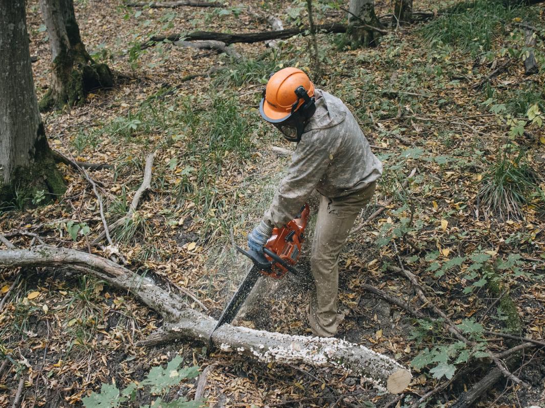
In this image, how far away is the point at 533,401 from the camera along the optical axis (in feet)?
9.33

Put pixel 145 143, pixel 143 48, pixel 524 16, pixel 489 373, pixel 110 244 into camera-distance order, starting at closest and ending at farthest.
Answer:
pixel 489 373, pixel 110 244, pixel 145 143, pixel 524 16, pixel 143 48

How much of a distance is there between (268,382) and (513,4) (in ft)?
25.8

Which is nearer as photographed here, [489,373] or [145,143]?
[489,373]

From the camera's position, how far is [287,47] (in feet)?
26.7

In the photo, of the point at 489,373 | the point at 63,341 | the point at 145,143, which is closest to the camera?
the point at 489,373

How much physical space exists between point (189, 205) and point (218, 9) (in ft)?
12.7

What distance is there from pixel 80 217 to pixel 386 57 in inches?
208

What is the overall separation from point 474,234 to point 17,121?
4.82m

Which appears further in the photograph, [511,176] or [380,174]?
[511,176]

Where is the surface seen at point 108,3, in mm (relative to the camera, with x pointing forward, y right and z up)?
(12303, -4625, 5653)

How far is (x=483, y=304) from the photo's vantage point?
11.4 ft

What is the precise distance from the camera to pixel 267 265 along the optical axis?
3.21 meters

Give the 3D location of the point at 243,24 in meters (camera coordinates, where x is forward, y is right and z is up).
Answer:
(9.94, -0.65, 4.10)

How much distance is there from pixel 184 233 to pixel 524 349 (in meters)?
3.17

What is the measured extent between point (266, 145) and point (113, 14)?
28.5ft

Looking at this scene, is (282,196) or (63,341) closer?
(282,196)

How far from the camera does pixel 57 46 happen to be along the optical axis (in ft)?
23.8

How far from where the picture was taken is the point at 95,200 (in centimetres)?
504

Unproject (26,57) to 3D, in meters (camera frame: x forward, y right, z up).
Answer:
(4.65, -2.62, 1.57)

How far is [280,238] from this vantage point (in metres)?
3.32

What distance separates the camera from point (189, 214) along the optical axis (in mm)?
4765

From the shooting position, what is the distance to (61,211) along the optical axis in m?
4.88
